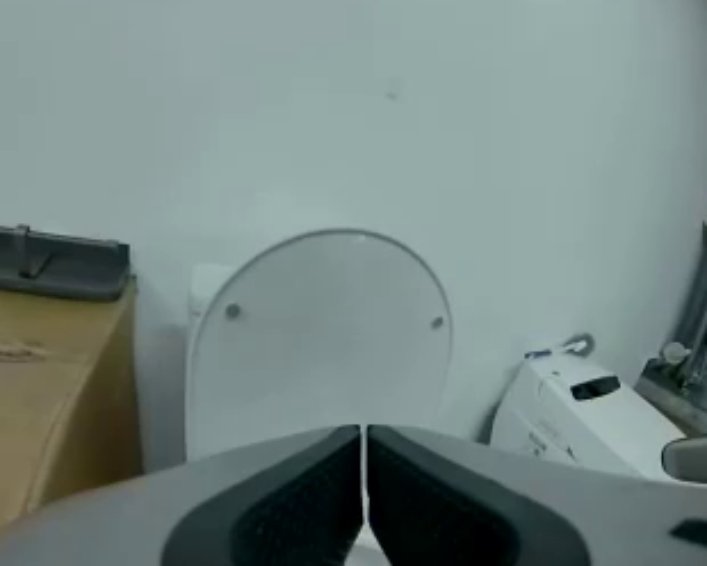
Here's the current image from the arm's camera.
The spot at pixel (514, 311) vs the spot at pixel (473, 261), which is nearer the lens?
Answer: spot at pixel (473, 261)
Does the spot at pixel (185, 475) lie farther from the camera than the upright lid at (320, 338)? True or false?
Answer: false
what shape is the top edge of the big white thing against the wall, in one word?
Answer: rounded
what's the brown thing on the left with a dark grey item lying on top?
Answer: it looks like a cardboard box.
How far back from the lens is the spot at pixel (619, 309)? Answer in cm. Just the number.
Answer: 117.1
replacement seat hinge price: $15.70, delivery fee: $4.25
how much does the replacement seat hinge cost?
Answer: the replacement seat hinge costs $15.70.
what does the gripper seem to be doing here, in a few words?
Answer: approaching a toilet, maybe to handle its lid
